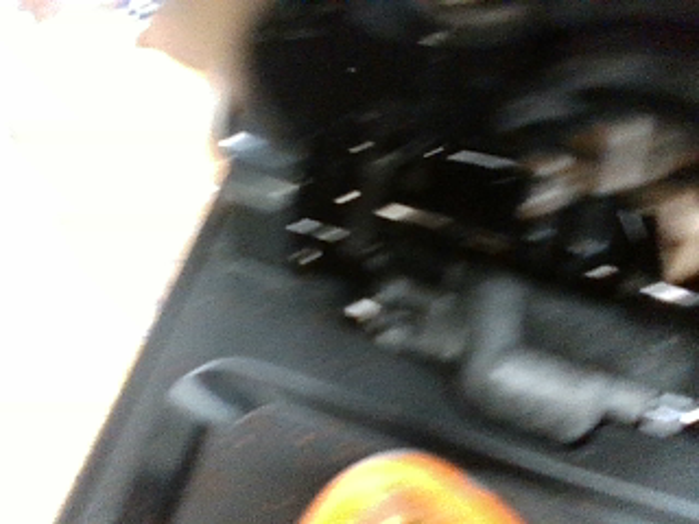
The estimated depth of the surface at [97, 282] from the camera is 7.0 in.
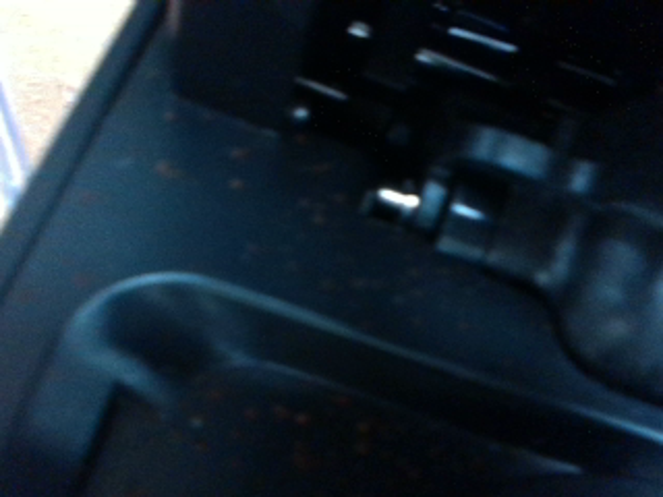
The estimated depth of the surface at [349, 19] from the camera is 2.7 in.
